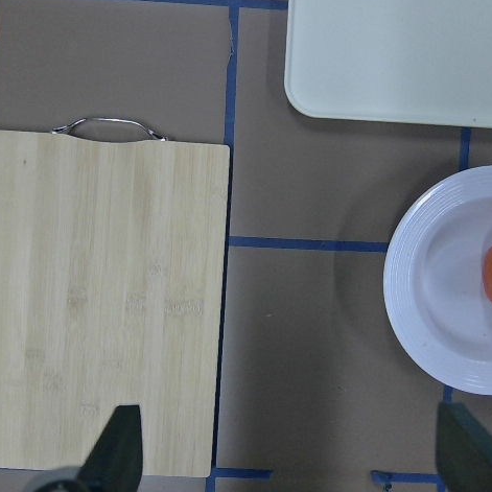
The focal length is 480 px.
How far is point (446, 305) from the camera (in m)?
0.491
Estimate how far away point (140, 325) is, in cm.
47.4
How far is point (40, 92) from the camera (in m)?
0.478
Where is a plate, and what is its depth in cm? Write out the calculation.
Pixel: (482, 350)
Opposite edges: (481, 167), (481, 393)
Size in the image = 393 - 167 = 226 px
Actual size ≈ 21.8 cm
Depth = focal length · actual size / size in the image = 480 · 21.8 / 226 = 46.3 cm
